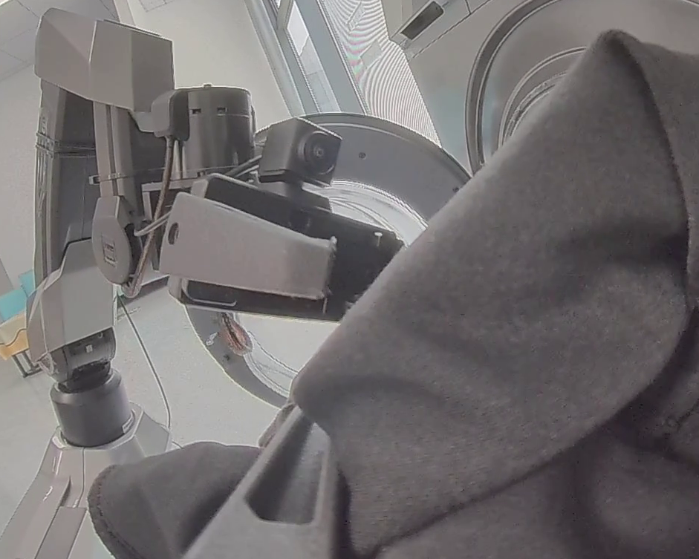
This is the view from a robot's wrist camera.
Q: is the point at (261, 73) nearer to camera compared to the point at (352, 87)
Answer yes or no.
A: no
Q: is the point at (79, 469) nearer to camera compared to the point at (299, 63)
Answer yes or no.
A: yes
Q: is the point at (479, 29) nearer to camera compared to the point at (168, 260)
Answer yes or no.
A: no
